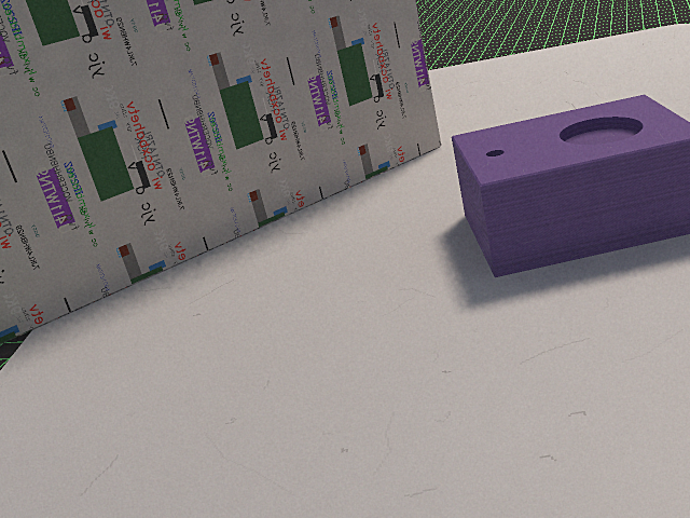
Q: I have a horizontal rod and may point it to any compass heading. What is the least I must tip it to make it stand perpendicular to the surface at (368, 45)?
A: 0 deg.
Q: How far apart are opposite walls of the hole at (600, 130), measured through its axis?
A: 2.5cm.
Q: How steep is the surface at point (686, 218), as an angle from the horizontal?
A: 90 deg.
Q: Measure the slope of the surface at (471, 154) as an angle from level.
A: 1 deg.
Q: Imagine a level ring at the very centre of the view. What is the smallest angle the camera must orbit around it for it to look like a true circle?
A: 66 deg.
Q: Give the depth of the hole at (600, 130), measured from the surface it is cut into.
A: 0.4cm.
